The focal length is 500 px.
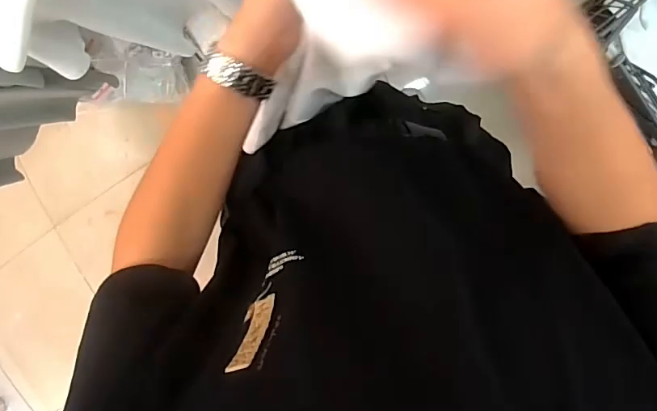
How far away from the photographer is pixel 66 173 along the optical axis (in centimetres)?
148.7

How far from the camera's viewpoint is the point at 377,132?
0.415 m

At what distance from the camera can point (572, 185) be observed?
0.917ft

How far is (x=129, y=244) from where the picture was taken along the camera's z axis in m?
0.381

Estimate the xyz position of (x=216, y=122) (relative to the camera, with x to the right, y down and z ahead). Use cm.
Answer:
(-8.5, -6.2, 36.8)

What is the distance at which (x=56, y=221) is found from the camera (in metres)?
1.490

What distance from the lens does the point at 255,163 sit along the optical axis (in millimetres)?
518

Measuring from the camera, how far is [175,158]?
0.372 m

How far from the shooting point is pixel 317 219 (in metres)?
0.327

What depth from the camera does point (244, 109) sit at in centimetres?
38.0
